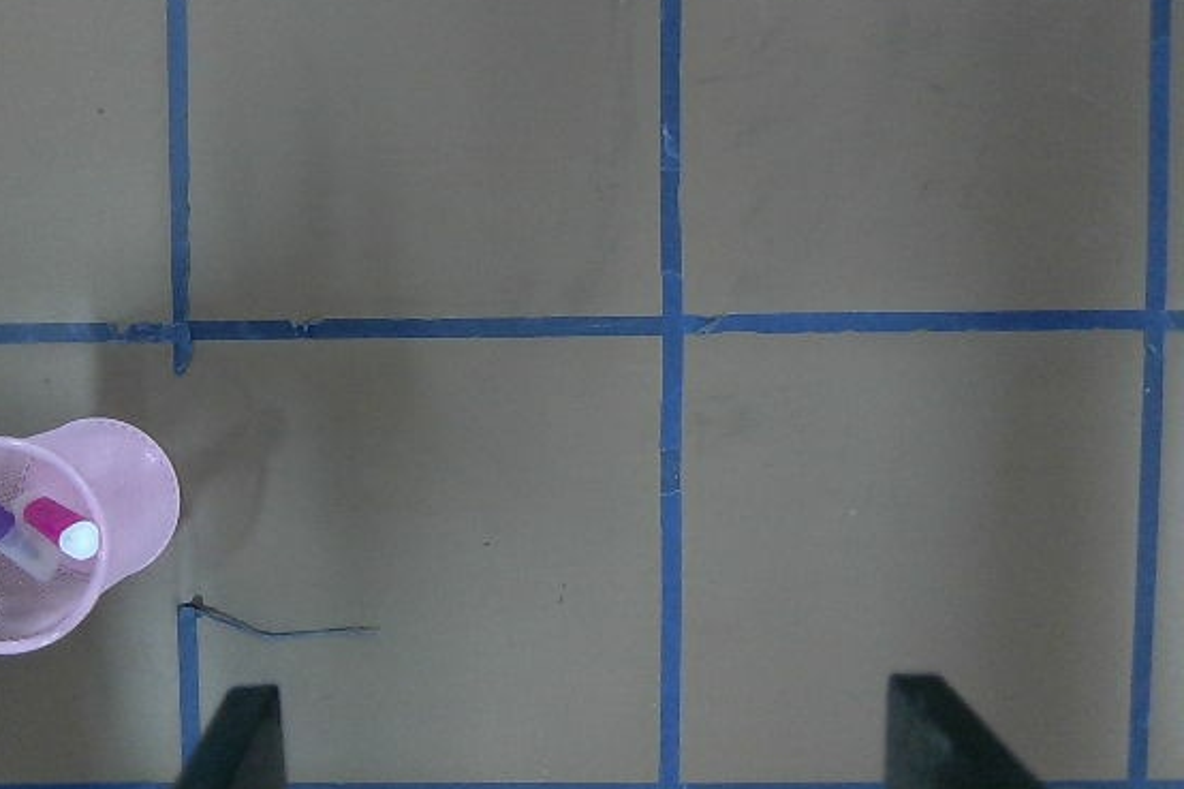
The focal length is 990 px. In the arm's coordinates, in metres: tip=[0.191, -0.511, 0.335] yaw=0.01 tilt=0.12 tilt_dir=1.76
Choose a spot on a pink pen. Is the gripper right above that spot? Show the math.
Pink pen: at (56, 520)
Going straight down, the gripper lands at: (546, 462)
Gap right in the picture ≈ -0.207 m
Gap up in the picture ≈ -0.010 m
Picture right, in the arm's axes = (cos(yaw), sin(yaw)) = (cos(0.01), sin(0.01)) = (1.000, 0.010)
Picture up, in the arm's axes = (-sin(yaw), cos(yaw)) = (-0.010, 1.000)
Move = gap right * picture right + gap up * picture up = -0.207 * (1.000, 0.010) + (-0.010) * (-0.010, 1.000) = (-0.207, -0.012) m
Target = tip + move = (0.191, -0.511) + (-0.207, -0.012) = (-0.016, -0.523) m
Distance to move = sqrt((-0.207)^2 + (-0.012)^2) = 0.207 m
Lined up (within 0.02 m)? 0.207 >= 0.02, so no
